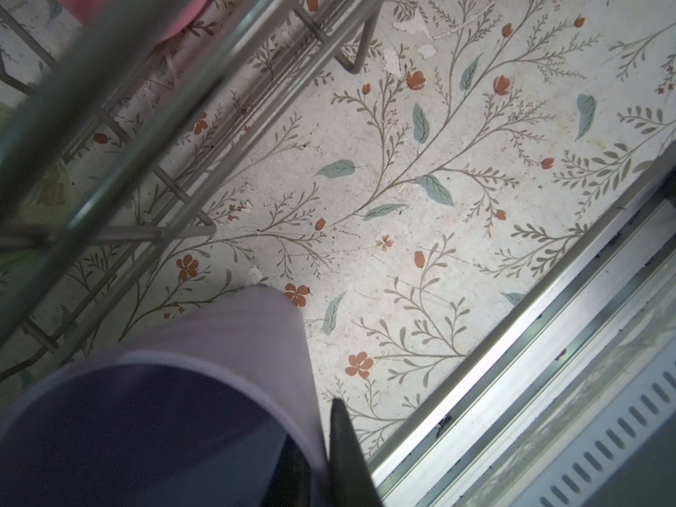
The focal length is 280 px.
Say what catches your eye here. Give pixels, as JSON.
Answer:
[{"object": "opaque lavender plastic tumbler", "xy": [222, 334]}]

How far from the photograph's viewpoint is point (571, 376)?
21.3 centimetres

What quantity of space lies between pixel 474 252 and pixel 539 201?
5.4 cm

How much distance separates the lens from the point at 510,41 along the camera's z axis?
192 mm

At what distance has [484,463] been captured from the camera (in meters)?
0.213

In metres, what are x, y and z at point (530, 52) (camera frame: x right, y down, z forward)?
(0.125, -0.123, 0.193)

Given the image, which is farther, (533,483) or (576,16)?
(533,483)

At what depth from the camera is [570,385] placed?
0.213 meters

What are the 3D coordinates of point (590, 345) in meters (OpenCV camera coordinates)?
(0.178, 0.061, 0.213)

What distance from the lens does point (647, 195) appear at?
0.208m

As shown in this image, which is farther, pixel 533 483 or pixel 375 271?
pixel 533 483

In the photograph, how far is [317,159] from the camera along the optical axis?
0.186 m

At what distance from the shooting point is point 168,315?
18.5 cm

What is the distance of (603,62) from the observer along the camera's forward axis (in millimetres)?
198

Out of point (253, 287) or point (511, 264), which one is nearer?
point (253, 287)

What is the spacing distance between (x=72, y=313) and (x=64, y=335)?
0.015m

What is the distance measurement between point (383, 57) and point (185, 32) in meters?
0.127

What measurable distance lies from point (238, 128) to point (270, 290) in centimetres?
10.1
